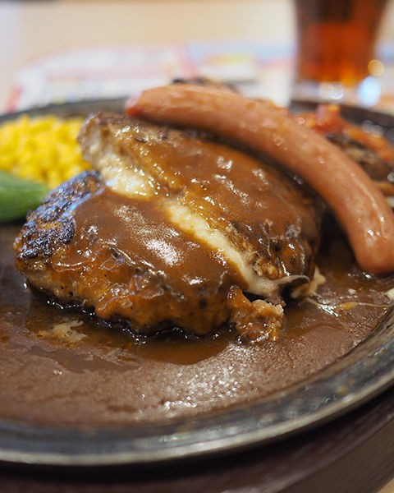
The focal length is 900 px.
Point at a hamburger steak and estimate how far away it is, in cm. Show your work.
Location: (171, 233)
Opposite edges: (29, 218), (317, 246)
Size in pixels = √((317 − 29)² + (246 − 218)²) = 289 px
Physical size ≈ 11.0 cm
Depth = focal length × physical size ÷ size in pixels = 900 × 11.0 ÷ 289 = 34.3 cm
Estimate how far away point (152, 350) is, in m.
0.325
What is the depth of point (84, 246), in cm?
33.7
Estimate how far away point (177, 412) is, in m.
0.296
